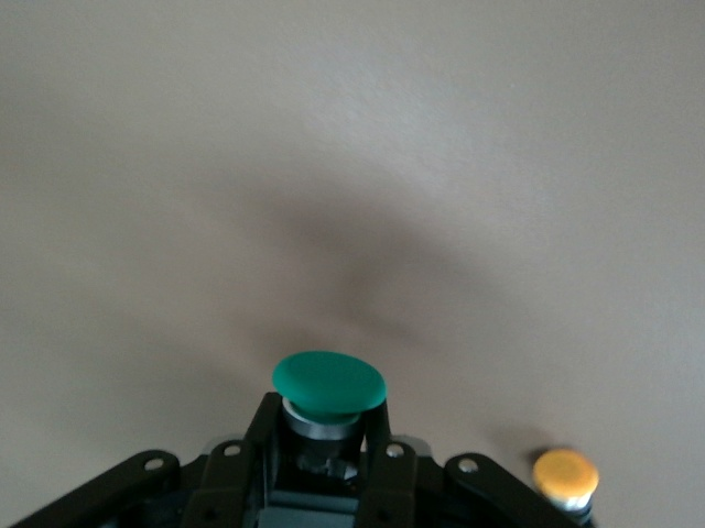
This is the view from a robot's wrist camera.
- Hey, which is nearer the camera, the point at (182, 419) or the point at (156, 121)? Reply in plain English.
- Comparing the point at (182, 419) with the point at (156, 121), the nearer to the camera is the point at (156, 121).
- Find the distance between the point at (158, 314) and the camera. Reply in plain English.
- The point at (158, 314) appears at a camera distance of 301 millimetres.
- camera-to-point at (575, 398) minus camera-to-point at (550, 17)? Reply in plain English.
- Behind the point at (550, 17), at a greater camera distance, sits the point at (575, 398), by 52 millimetres.
- What depth would a depth sensor at the camera report for the point at (554, 416)? Reply in plain English.
- In this image, the depth of the point at (554, 416) is roughly 301 millimetres.
- distance from camera to the point at (76, 430)? Reply in plain English.
- Along the camera's viewing axis, the point at (76, 430) is 326 millimetres out.
- Can you estimate how far the point at (158, 314) is from the point at (554, 416)? Reply in plain English.
- The point at (554, 416) and the point at (158, 314) are 291 millimetres apart.
